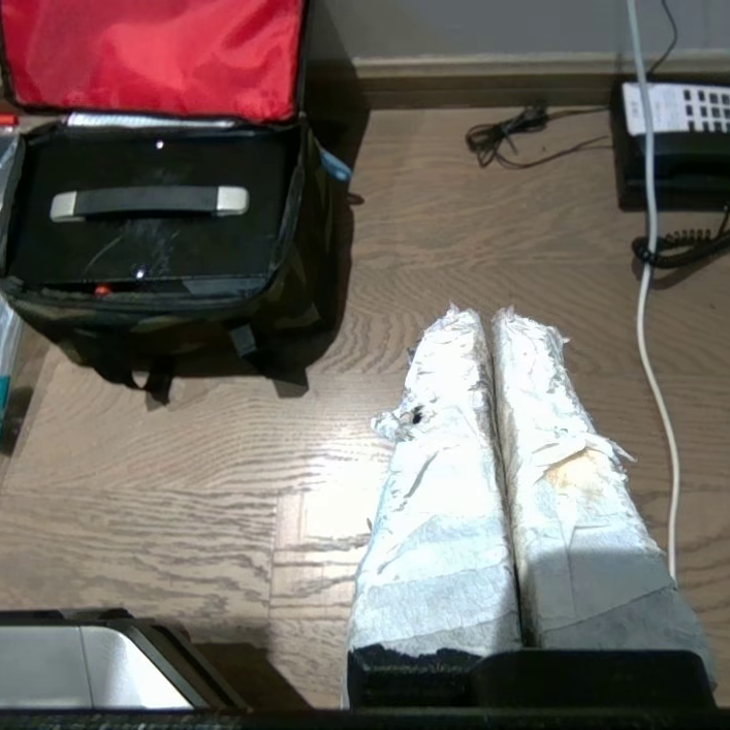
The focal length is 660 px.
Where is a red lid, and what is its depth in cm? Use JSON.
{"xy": [177, 58], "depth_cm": 69.2}
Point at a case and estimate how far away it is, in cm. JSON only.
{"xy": [163, 251], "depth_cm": 65.9}
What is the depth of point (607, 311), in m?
0.788
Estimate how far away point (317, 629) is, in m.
0.688
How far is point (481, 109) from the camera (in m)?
0.895
